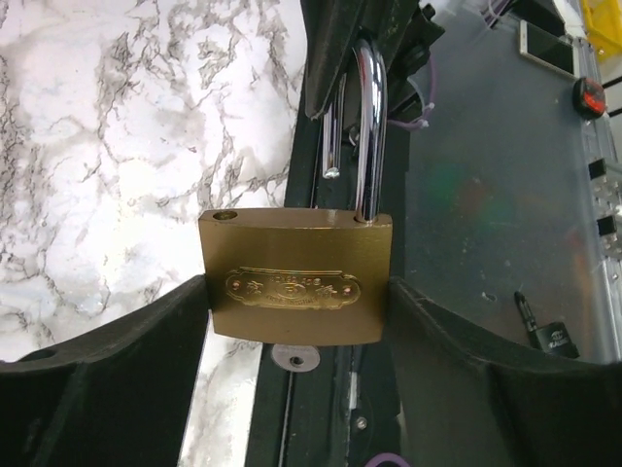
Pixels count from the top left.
Guess how far the surface at 152,33 is from the lens. Round it.

17 inches

Guess how far the surface at 74,231 is from the lens. Round it.

13 inches

Guess how far the surface at 121,233 is from the lens. Round it.

14 inches

Guess how far the surface at 97,23 is from the lens. Round it.

16 inches

Guess how far the surface at 542,169 is from the lens. Round it.

25 inches

Guess how far the surface at 352,446 is from the lens. Round it.

15 inches

Guess how far the surface at 45,322 is from the lens. Round it.

12 inches

